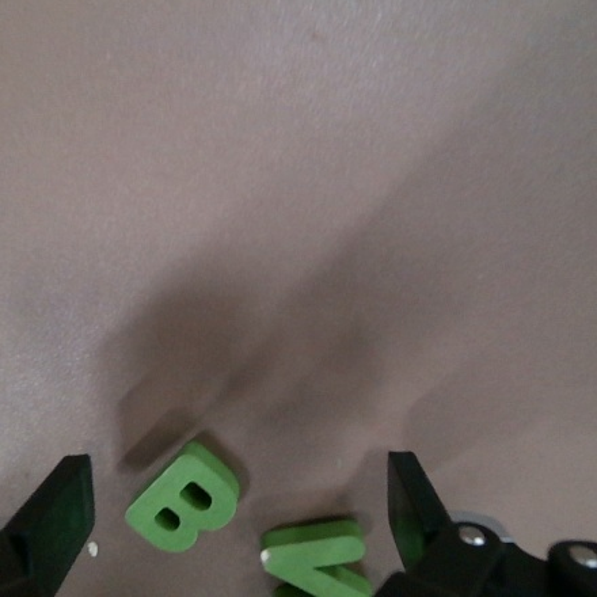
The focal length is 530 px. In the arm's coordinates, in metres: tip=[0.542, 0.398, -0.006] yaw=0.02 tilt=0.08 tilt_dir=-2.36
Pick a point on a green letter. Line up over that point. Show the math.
Green letter: at (191, 498)
Where the gripper would land: (239, 464)
Error right in the image: about -0.014 m
Error up in the image: about -0.008 m
Image right, in the arm's axes = (cos(yaw), sin(yaw)) = (cos(0.02), sin(0.02)) = (1.000, 0.020)
Image up, in the arm's axes = (-sin(yaw), cos(yaw)) = (-0.020, 1.000)
Move = error right * image right + error up * image up = -0.014 * (1.000, 0.020) + (-0.008) * (-0.020, 1.000) = (-0.014, -0.008) m
Goal = tip + move = (0.542, 0.398) + (-0.014, -0.008) = (0.528, 0.390) m
Distance to move = sqrt((-0.014)^2 + (-0.008)^2) = 0.016 m
Lined up before the move (within 0.02 m)? 0.016 < 0.02, so yes
